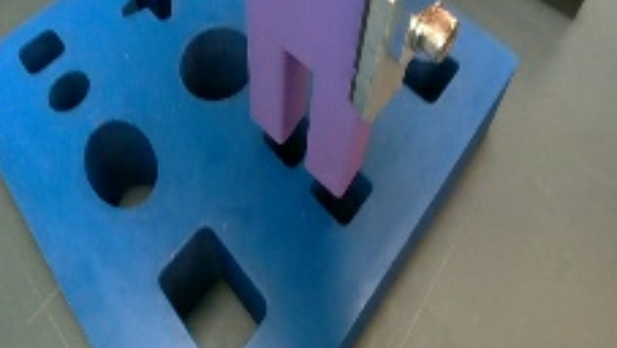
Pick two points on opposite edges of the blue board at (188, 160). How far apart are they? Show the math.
Actual size ≈ 23.5 cm
Edge pixels: (1, 44), (384, 282)
Size in pixels = sqrt((384 - 1)^2 + (282 - 44)^2) = 451 px
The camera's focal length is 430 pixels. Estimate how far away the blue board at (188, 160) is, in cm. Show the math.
Depth = focal length * actual size / size in pixels = 430 * 23.5 / 451 = 22.4 cm
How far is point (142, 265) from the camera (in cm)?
18.5
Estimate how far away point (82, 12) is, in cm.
26.2
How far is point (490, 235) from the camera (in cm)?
24.2
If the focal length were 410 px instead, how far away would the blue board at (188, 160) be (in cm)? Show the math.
Depth = focal length * actual size / size in pixels = 410 * 23.5 / 451 = 21.4 cm
